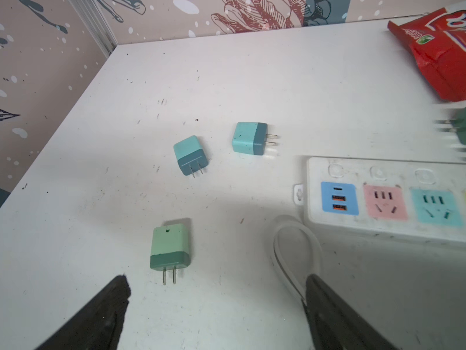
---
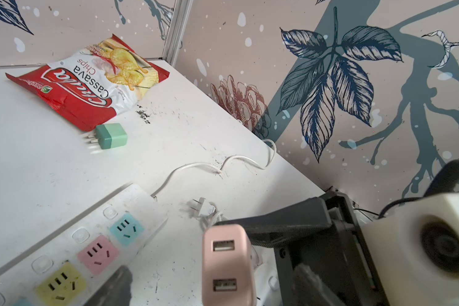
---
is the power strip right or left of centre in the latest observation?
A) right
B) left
B) left
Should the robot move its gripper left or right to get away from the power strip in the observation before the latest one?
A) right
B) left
B) left
